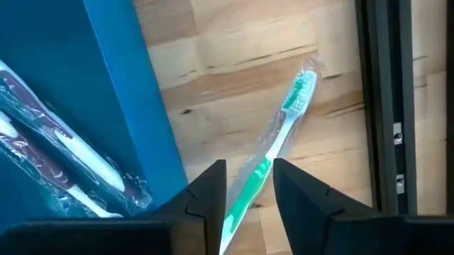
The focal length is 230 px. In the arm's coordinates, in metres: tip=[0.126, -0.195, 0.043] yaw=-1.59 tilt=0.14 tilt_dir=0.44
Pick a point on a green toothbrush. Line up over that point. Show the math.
Green toothbrush: pixel (273, 153)
Spot straight below the gripper: (251, 135)
Gap right in the picture ≈ 0.015 m
Gap up in the picture ≈ -0.013 m
Picture right, in the arm's axes = (cos(yaw), sin(yaw)) = (cos(-1.59), sin(-1.59)) = (-0.019, -1.000)
Picture up, in the arm's axes = (-sin(yaw), cos(yaw)) = (1.000, -0.019)
Move = gap right * picture right + gap up * picture up = 0.015 * (-0.019, -1.000) + (-0.013) * (1.000, -0.019) = (-0.013, -0.015) m
New position = tip + move = (0.126, -0.195) + (-0.013, -0.015) = (0.113, -0.210) m
Length of the move = sqrt((-0.013)^2 + (-0.015)^2) = 0.01985 m
Lined up before the move (within 0.02 m)? 0.01985 < 0.02, so yes
